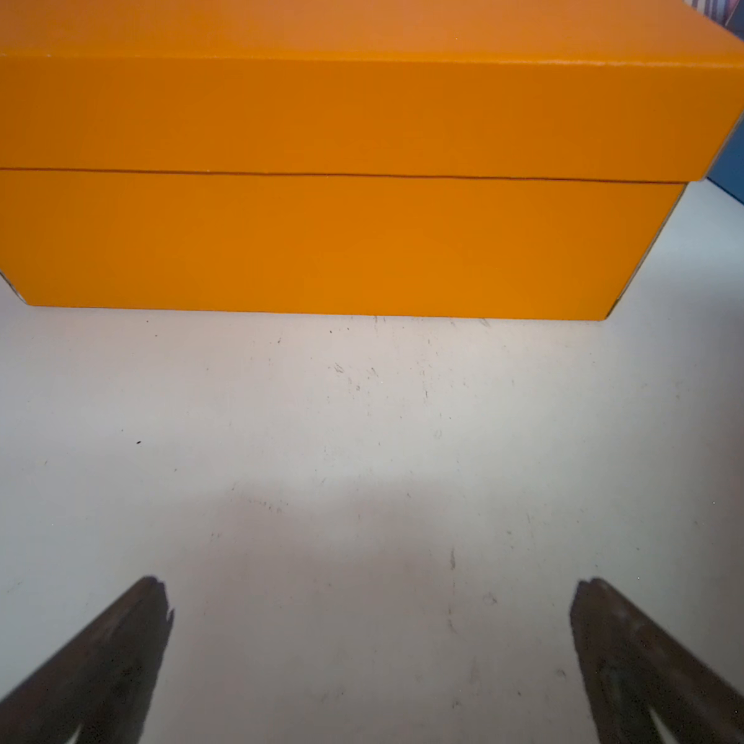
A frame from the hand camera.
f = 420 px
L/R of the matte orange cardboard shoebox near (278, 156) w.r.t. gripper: Left.
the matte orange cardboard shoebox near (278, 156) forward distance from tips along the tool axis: 12.4 cm.
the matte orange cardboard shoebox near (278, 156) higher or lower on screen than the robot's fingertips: Higher.
